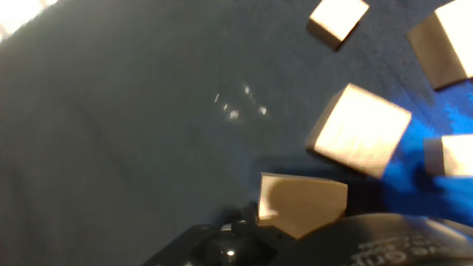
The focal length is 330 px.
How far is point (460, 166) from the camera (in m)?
0.239
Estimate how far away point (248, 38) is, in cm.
27.6
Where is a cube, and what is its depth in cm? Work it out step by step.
Location: (447, 150)
Opposite edges: (448, 136), (448, 176)
Apparent size = 176 - 136 = 40 px
Physical size ≈ 2.9 cm
Depth = focal length × physical size / apparent size = 330 × 2.9 / 40 = 23.9 cm
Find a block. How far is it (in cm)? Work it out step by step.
Location: (362, 124)
Opposite edges: (342, 163), (376, 95)
Apparent size = √((376 - 342)² + (163 - 95)²) = 76 px
Physical size ≈ 5.0 cm
Depth = focal length × physical size / apparent size = 330 × 5.0 / 76 = 21.7 cm
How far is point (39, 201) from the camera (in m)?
0.285
